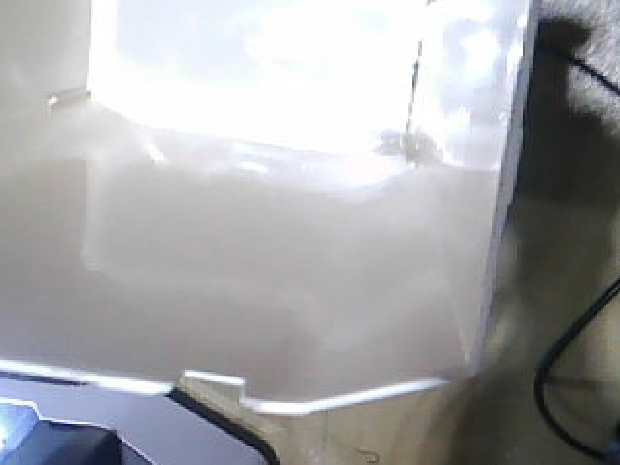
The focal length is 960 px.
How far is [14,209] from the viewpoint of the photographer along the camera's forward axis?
49.7 centimetres

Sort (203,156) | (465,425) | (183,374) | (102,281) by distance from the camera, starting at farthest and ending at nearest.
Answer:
1. (465,425)
2. (203,156)
3. (102,281)
4. (183,374)

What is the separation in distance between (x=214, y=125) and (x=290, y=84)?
6.9 cm

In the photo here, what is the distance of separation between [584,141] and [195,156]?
1.048 feet

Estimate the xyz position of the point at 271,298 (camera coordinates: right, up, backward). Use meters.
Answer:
(-0.017, -0.030, -0.433)

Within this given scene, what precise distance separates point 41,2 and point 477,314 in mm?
432

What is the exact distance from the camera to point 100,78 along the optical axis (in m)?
0.769

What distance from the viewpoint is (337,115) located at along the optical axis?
0.759 meters

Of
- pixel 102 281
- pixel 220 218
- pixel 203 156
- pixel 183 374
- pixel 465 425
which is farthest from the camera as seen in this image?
pixel 465 425

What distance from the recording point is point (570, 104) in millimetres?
774

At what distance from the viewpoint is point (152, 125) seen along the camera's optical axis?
2.474ft

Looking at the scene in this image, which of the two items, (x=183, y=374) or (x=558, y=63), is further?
(x=558, y=63)

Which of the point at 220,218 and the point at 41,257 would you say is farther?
the point at 220,218

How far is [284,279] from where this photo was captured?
46.1cm

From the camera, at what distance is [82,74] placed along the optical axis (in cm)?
75.6

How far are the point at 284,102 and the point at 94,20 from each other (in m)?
0.156

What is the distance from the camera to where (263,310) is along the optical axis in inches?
16.43

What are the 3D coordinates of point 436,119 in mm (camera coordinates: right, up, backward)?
(87, 77, -650)

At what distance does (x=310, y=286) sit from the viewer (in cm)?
45.5

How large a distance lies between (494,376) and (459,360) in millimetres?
525

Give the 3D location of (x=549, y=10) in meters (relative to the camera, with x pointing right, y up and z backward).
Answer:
(0.191, 0.177, -0.759)

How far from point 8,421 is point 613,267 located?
19.13 inches

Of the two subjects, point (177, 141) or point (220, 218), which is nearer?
point (220, 218)
